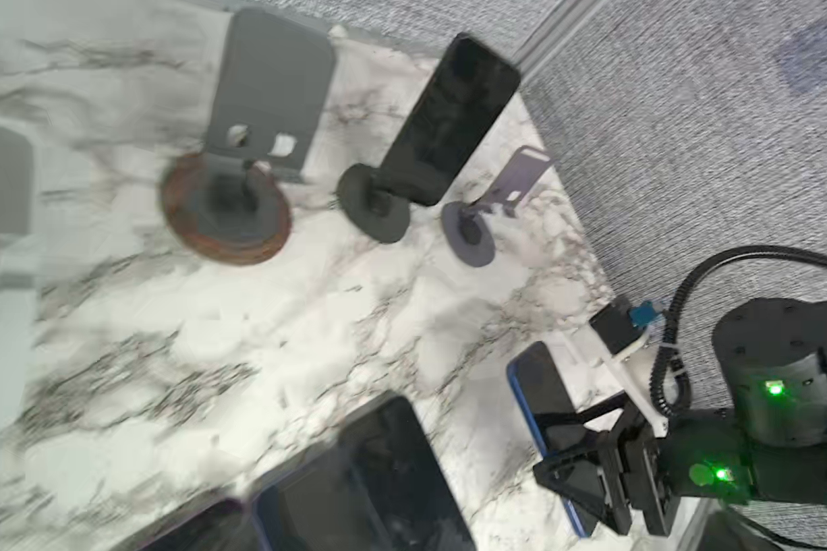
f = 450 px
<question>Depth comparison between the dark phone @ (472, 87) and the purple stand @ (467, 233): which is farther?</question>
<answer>purple stand</answer>
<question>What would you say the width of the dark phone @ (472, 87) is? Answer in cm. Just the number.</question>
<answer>6.7</answer>
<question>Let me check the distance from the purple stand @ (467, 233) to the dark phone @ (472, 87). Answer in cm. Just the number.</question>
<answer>19.7</answer>
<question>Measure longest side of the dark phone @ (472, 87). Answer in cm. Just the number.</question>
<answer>14.2</answer>
